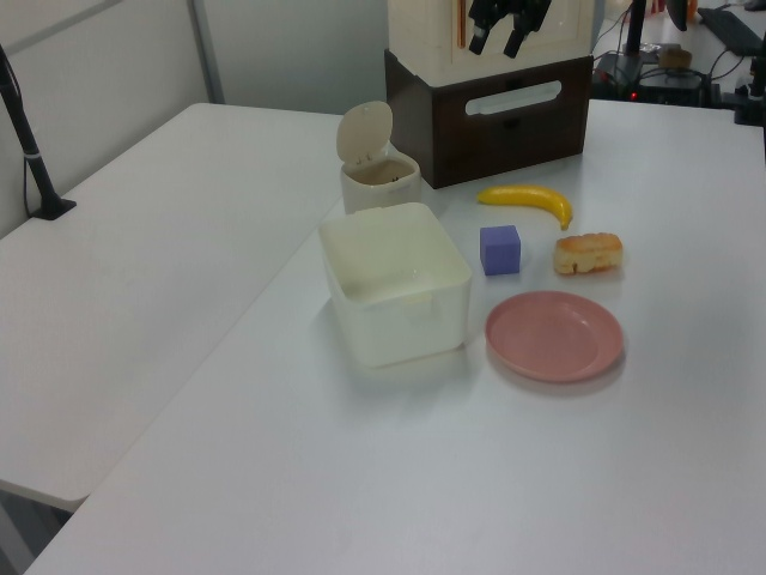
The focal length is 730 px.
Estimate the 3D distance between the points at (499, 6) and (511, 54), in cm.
9.5
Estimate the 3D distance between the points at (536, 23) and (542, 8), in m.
0.02
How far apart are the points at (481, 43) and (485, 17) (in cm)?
4.3
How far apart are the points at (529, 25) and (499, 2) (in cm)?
7.7
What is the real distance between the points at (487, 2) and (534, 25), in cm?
13.0
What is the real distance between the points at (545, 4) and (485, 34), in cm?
11.8
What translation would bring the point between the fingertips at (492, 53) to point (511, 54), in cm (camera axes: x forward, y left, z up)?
2.2, -3.3, 0.5
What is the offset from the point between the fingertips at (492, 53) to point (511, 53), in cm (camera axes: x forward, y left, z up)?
2.2, -3.3, 0.7
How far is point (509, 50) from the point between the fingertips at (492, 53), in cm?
4.0
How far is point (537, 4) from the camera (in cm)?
110.9
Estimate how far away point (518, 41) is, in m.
1.13
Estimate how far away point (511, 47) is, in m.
1.14
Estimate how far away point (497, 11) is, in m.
1.06
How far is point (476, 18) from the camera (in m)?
1.05
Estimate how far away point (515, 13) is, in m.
1.08
